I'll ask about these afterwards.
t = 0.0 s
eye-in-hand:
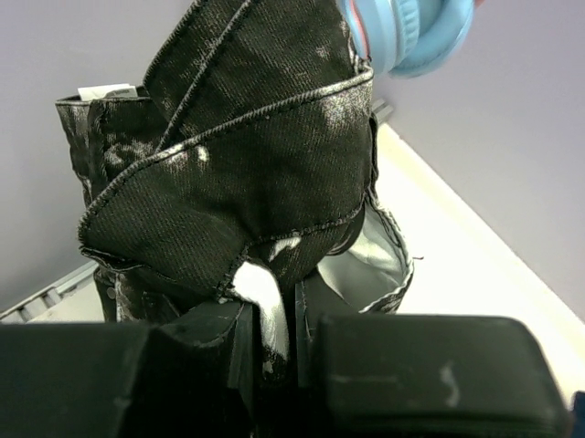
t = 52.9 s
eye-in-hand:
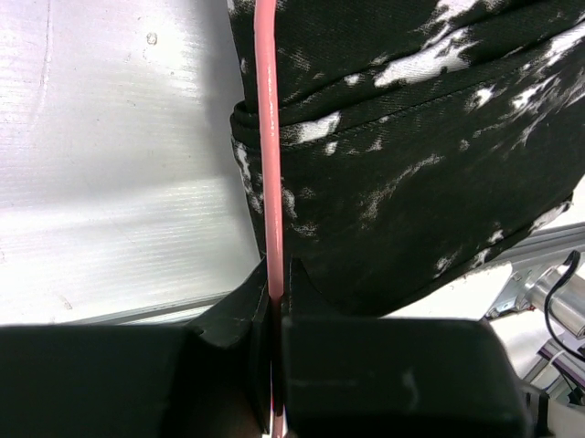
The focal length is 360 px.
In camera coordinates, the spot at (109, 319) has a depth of 20.0 cm.
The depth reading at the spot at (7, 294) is 16.6 cm.
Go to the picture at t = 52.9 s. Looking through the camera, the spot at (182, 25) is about 14.2 cm away.
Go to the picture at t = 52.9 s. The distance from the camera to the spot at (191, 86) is 15.5 cm.
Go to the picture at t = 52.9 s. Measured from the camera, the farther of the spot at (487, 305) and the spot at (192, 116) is the spot at (487, 305).
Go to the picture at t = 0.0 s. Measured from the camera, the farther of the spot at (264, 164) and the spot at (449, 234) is the spot at (449, 234).
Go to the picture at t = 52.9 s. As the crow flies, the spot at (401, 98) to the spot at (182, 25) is 10.0 cm.
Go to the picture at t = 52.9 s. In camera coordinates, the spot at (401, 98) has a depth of 16.4 cm.
